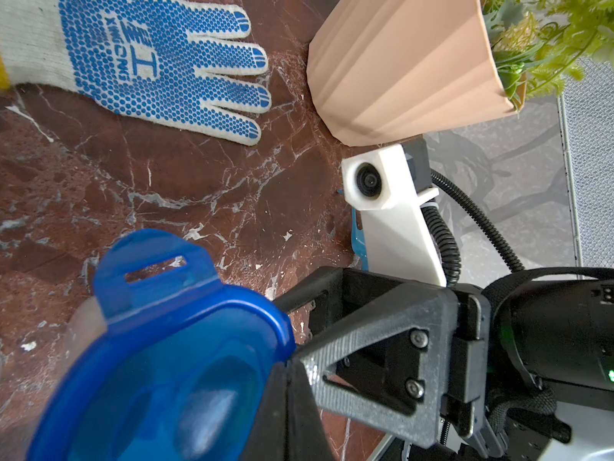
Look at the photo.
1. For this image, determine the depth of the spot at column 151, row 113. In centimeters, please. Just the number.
19.6
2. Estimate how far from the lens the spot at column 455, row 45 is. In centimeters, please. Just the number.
20.8
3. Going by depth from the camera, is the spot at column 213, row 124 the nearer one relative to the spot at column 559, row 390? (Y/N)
N.
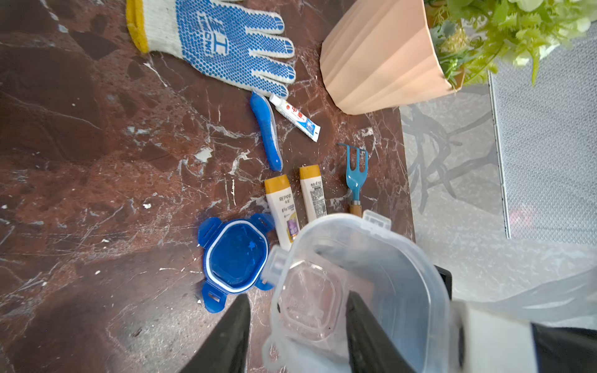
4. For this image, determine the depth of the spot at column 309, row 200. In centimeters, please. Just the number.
33.1
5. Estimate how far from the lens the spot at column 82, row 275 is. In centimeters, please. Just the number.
18.0
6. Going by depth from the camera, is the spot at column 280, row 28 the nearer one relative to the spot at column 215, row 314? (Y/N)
N.
